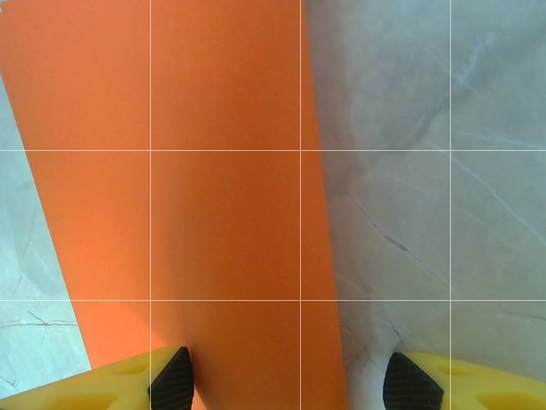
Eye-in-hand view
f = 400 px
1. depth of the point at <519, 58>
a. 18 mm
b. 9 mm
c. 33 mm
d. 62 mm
d
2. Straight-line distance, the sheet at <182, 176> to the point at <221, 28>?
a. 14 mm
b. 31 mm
b
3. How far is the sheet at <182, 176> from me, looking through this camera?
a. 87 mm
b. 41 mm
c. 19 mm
a
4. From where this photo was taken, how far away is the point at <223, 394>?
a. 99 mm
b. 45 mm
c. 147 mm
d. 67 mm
a
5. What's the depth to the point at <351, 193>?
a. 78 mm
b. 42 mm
a
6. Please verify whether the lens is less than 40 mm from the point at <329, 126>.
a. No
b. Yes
a
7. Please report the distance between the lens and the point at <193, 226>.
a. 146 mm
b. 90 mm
b
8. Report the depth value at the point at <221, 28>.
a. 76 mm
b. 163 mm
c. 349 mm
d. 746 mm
a
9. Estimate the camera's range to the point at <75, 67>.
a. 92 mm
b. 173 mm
a
